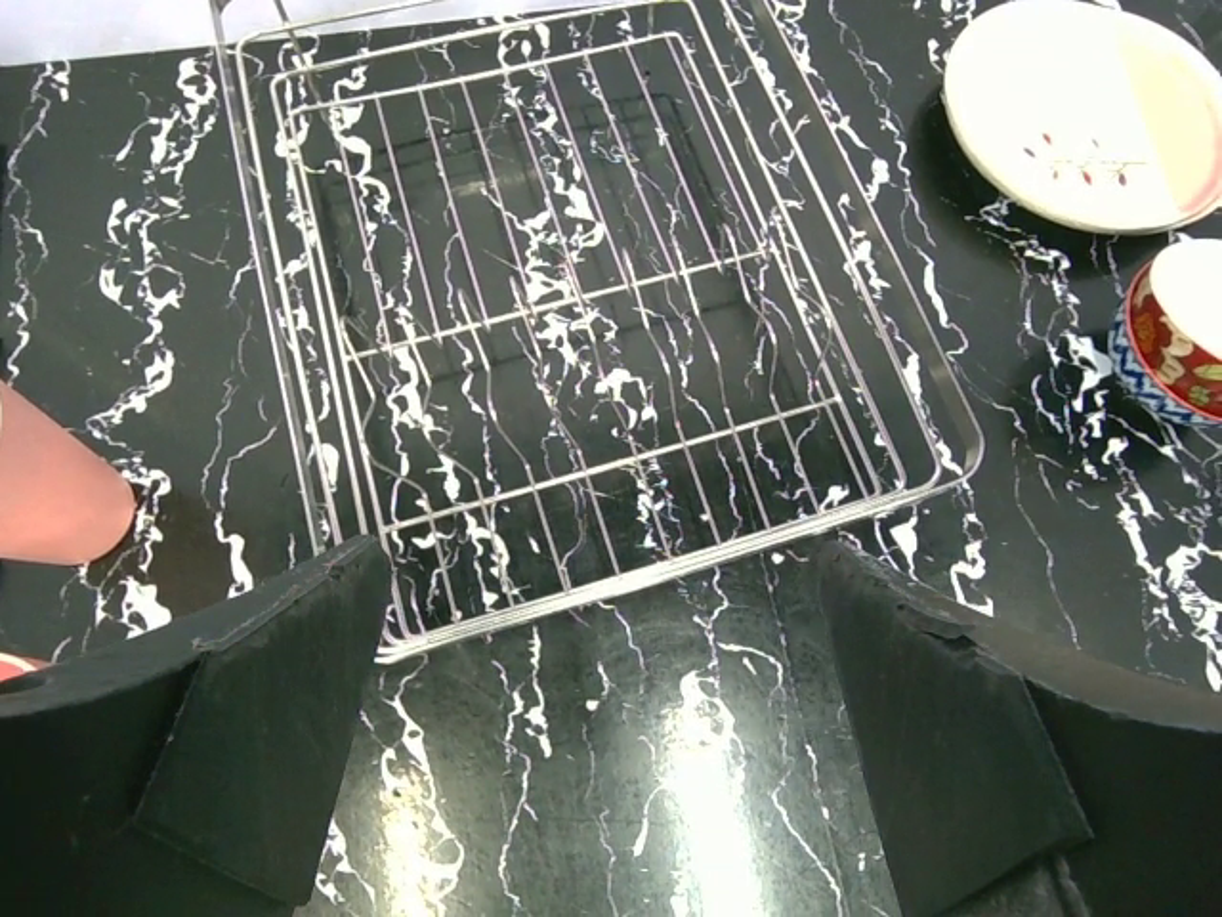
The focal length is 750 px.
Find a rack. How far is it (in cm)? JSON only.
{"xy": [604, 339], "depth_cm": 48.0}
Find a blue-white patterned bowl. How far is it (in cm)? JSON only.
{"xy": [1135, 373], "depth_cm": 44.4}
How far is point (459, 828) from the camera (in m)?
0.386
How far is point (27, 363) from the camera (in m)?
0.455
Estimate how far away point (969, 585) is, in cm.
44.0
